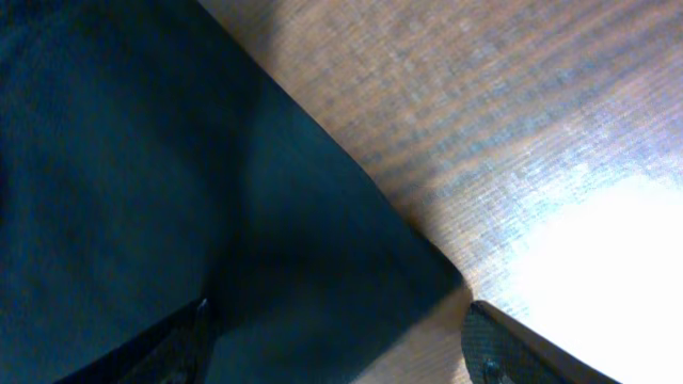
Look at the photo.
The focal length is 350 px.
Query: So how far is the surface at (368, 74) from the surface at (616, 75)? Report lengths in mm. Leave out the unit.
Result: 62
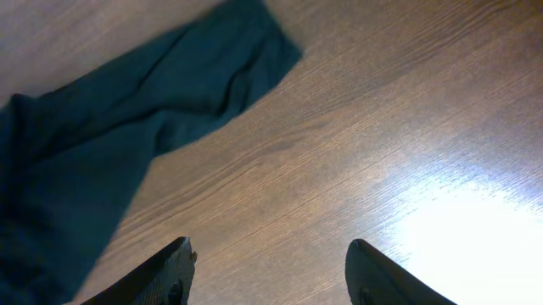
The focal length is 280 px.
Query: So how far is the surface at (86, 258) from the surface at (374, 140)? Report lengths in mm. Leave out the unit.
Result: 427
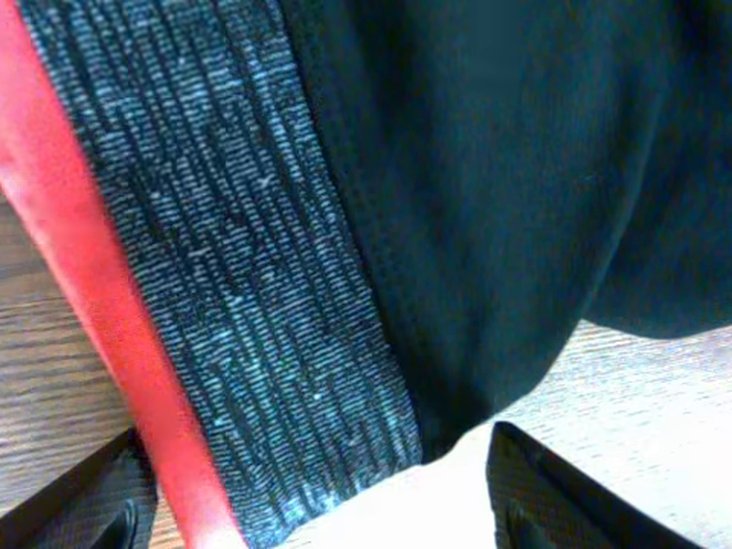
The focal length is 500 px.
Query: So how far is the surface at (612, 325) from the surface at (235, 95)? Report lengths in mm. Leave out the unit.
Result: 120
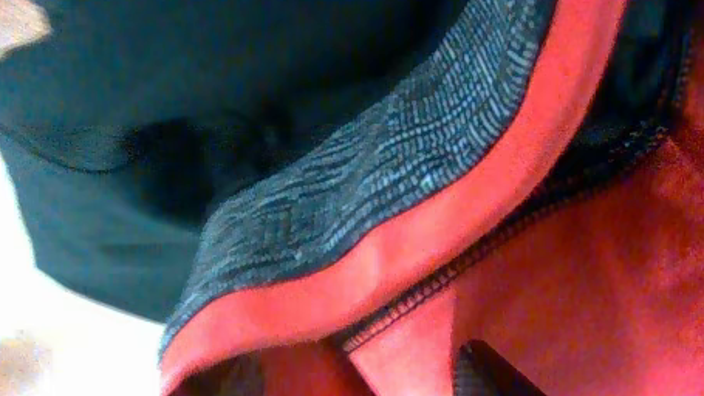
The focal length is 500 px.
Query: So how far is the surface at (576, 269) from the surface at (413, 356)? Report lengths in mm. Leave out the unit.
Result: 41
